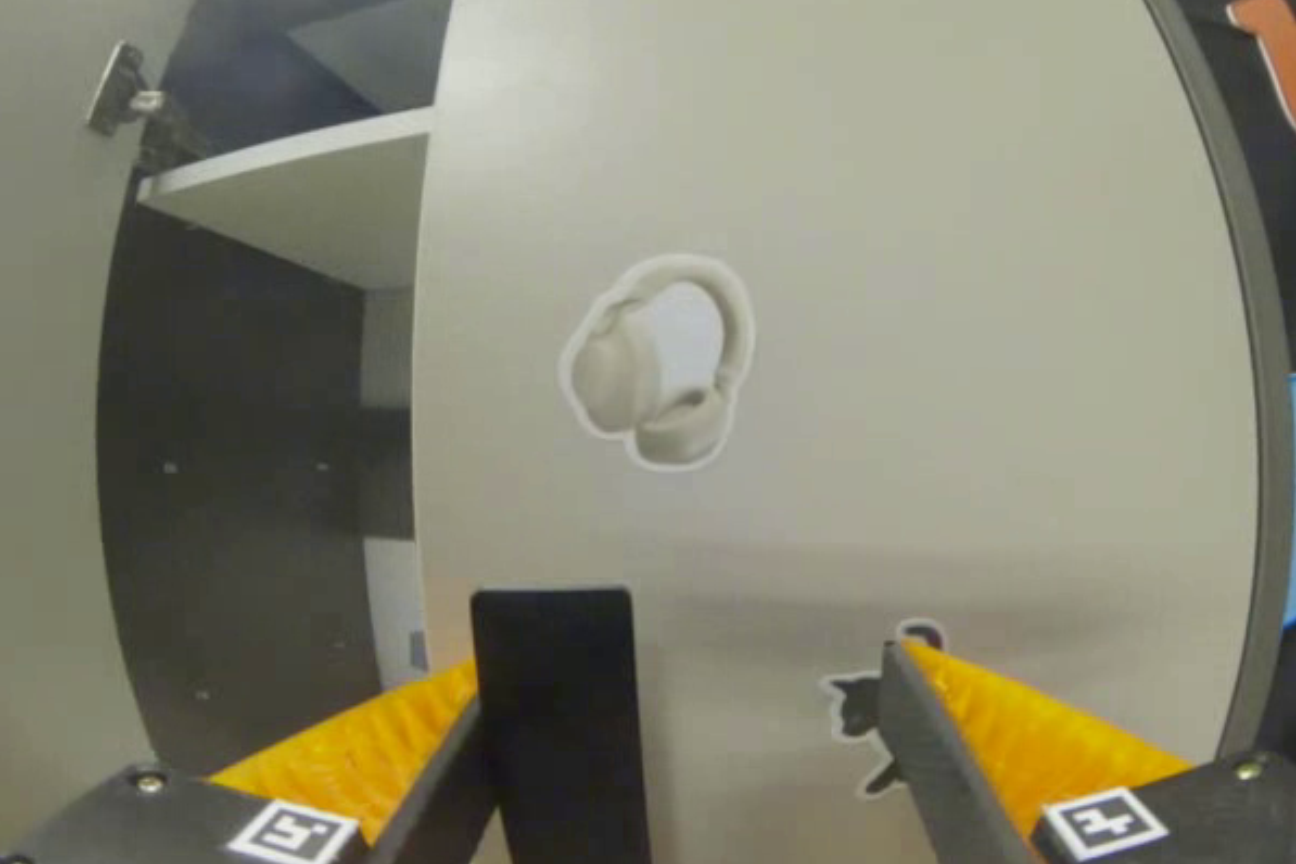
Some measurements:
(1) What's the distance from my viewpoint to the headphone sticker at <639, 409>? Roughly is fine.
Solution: 18 cm or so.
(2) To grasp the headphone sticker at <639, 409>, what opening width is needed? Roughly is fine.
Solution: Around 5 cm across.
